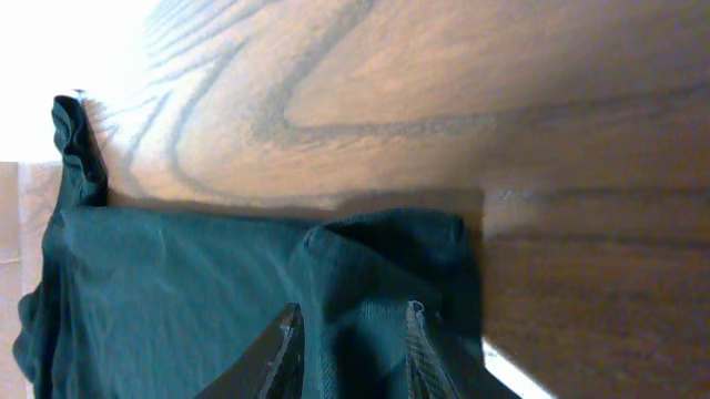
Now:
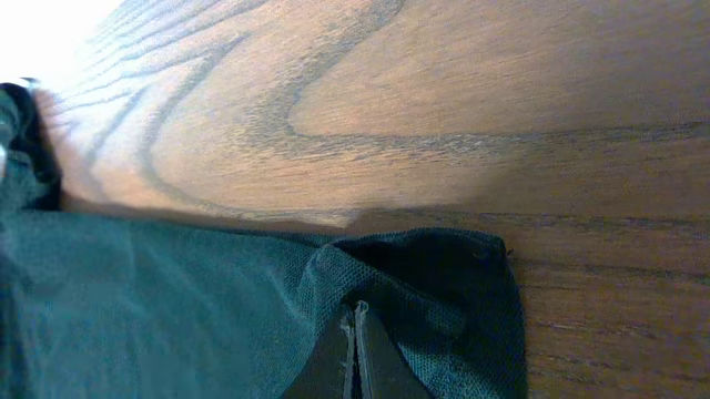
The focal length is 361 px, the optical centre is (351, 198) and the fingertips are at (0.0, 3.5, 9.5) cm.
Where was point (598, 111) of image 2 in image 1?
[536, 91]
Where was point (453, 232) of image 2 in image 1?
[419, 211]
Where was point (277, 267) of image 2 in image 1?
[278, 248]
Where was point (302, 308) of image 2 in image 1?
[298, 284]
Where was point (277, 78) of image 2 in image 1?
[274, 76]
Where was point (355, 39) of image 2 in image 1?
[335, 37]
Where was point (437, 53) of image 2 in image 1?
[402, 46]
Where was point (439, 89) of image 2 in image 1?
[405, 79]
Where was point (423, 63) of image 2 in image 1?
[391, 56]
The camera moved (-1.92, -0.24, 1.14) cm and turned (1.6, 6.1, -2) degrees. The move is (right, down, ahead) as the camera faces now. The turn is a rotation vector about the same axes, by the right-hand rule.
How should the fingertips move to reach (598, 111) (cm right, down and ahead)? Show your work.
Match in image 1: (536, 91)
Lens distortion: small
With the camera's turn undone = (536, 91) rotated by (-1.6, -6.1, 2) degrees = (492, 112)
Disparity in x = 492 − 598 = -106 px
Pixels from centre = 492 − 351 = 141 px
Depth = (focal length × move right − pixels from centre × move ahead) / disparity = (361 × (-1.92) − 141 × 1.14) / (-106) = (-693.12 − 160.74) / (-106) = -853.86 / (-106) = 8.1 cm
Right of the camera = (x − centre x) × depth / focal length = (598 − 351) × 8.1 / 361 = 5.5 cm
Down from the camera = (y − centre y) × depth / focal length = (111 − 198) × 8.1 / 361 = -2.0 cm
Offset = (right, down, depth) − fingertips = (5.5, -2.0, 8.1) − (0.0, 3.5, 9.5) = (5.5, -5.5, -1.4) cm
Would closing now pinch that exact spot? no
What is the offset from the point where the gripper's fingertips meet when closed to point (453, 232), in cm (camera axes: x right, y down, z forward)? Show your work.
Match in image 1: (419, 211)
Lens distortion: small
With the camera's turn undone = (419, 211) rotated by (-1.6, -6.1, 2) degrees = (379, 223)
Disparity in x = 379 − 453 = -74 px
Pixels from centre = 379 − 351 = 28 px
Depth = (focal length × move right − pixels from centre × move ahead) / disparity = (361 × (-1.92) − 28 × 1.14) / (-74) = (-693.12 − 31.92) / (-74) = -725.04 / (-74) = 9.8 cm
Right of the camera = (x − centre x) × depth / focal length = (453 − 351) × 9.8 / 361 = 2.8 cm
Down from the camera = (y − centre y) × depth / focal length = (232 − 198) × 9.8 / 361 = 0.9 cm
Offset = (right, down, depth) − fingertips = (2.8, 0.9, 9.8) − (0.0, 3.5, 9.5) = (2.8, -2.6, 0.3) cm
Would closing now pinch that exact spot? no
